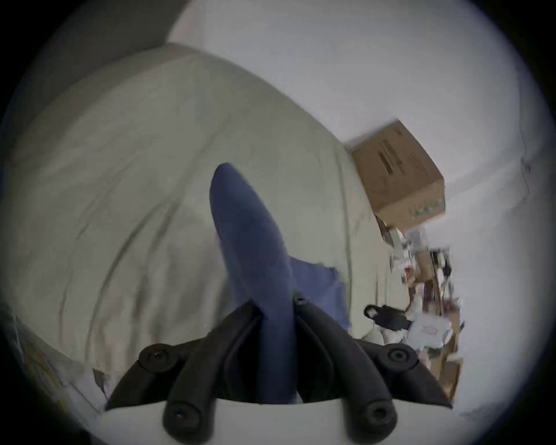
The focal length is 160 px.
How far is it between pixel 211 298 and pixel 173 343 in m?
0.09

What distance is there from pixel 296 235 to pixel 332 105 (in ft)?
3.13

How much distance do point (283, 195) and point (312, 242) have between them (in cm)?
14.1

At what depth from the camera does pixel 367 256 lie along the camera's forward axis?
0.63m

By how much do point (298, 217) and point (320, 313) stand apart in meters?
0.35

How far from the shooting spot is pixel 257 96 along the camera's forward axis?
0.59 m

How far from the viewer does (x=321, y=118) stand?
3.070ft

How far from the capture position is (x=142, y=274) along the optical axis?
0.17 metres

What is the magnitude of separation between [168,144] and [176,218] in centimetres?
16.1

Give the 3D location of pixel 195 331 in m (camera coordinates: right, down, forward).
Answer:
(-0.118, 0.154, 0.183)

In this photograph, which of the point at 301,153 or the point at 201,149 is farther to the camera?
the point at 301,153

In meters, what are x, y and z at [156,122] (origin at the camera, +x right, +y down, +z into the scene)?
(-0.263, -0.219, 0.247)

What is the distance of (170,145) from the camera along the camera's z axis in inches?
10.15

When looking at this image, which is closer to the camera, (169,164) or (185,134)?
(169,164)

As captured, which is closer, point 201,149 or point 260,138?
point 201,149

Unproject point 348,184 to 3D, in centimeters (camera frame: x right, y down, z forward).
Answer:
(37.7, -21.0, 81.5)

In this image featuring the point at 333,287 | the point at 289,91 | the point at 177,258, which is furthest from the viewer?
the point at 289,91

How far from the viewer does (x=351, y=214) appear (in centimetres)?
67.5

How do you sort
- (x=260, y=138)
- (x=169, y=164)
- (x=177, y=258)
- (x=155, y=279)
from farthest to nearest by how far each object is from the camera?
(x=260, y=138) → (x=169, y=164) → (x=177, y=258) → (x=155, y=279)

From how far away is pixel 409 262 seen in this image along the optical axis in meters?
1.06

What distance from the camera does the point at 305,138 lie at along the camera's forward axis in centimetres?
68.6

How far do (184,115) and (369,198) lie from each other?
1.02 m

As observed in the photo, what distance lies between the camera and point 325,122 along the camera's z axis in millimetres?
965
